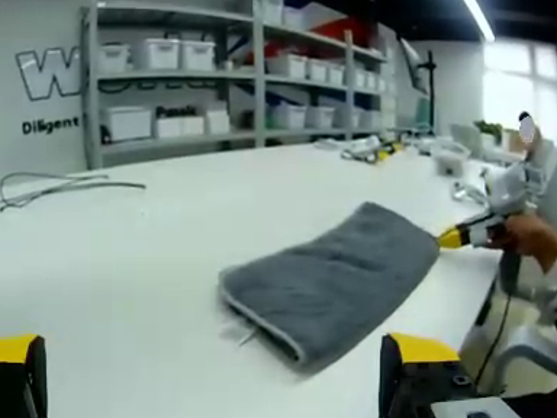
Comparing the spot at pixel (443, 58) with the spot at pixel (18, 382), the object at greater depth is the spot at pixel (443, 58).
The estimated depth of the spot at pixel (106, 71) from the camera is 1.8 metres.
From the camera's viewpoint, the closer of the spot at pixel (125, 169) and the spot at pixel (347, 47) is the spot at pixel (125, 169).
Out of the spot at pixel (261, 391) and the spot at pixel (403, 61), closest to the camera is the spot at pixel (261, 391).
